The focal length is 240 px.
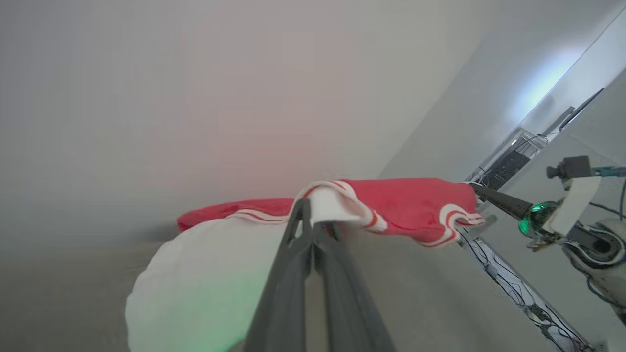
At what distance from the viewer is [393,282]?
16.82 inches

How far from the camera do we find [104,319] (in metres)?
0.206

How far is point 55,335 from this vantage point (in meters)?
0.181
